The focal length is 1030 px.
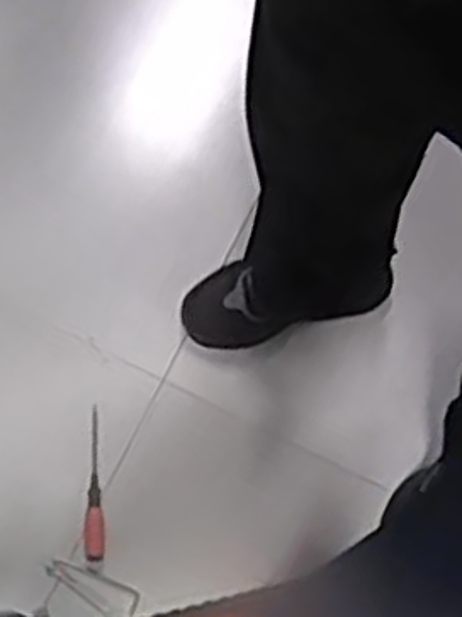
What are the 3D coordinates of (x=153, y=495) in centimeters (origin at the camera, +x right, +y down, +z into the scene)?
(-10.0, 24.1, 130.6)

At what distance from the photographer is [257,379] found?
4.480ft

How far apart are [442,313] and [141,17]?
24.66 inches

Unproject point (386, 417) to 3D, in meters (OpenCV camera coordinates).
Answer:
(0.195, 0.138, 1.293)

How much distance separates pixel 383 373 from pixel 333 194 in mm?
324

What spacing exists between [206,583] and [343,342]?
36.7 centimetres

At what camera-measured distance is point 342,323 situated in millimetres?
1376

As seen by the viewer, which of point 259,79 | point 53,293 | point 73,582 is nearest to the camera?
point 259,79

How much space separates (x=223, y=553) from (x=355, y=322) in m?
0.350

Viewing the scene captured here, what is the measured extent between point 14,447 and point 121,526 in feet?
0.556

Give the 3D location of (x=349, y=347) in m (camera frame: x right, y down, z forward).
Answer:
(0.157, 0.053, 1.377)

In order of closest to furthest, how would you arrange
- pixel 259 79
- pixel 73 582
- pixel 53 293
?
1. pixel 259 79
2. pixel 73 582
3. pixel 53 293

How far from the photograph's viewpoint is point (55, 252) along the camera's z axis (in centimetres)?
141.6

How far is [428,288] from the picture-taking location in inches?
53.13

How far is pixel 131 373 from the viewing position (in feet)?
4.383

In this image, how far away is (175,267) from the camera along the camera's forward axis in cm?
139.5

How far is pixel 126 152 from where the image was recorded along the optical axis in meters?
1.474

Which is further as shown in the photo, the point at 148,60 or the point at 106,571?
the point at 148,60

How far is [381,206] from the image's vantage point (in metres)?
1.142

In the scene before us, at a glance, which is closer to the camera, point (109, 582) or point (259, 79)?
point (259, 79)

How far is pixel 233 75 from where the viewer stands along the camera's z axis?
4.920 feet

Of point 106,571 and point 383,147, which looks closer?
point 383,147

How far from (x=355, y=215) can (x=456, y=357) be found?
270 mm
